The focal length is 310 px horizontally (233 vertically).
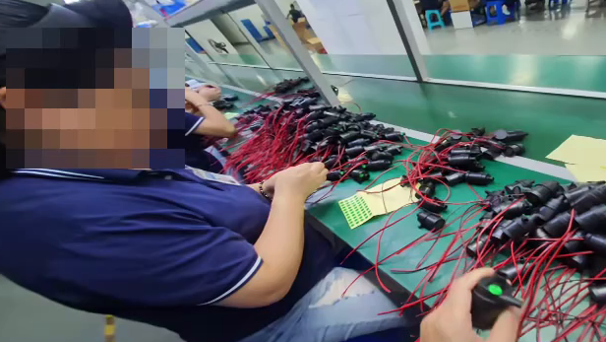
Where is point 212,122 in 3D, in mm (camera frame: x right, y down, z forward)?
(-322, -255, 1568)

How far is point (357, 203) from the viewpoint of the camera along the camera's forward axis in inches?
28.29

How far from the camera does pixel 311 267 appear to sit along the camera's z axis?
0.77 m

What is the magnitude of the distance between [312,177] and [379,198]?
14.8cm

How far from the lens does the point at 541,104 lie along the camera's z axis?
0.85 m

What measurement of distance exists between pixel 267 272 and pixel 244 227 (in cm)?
13.1

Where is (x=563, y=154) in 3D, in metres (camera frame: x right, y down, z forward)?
(0.530, -0.061, 0.523)

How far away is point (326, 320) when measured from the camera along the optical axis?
0.69 m

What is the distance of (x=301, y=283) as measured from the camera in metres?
0.75

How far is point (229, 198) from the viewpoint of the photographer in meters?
0.65

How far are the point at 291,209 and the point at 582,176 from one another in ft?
1.89

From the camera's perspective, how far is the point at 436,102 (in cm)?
136.1

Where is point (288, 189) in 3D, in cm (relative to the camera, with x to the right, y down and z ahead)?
(-2.5, 4.8, 67.1)

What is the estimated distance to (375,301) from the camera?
2.189 ft

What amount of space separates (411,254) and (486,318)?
0.32m

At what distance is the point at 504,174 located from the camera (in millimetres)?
559

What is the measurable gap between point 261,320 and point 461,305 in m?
0.62
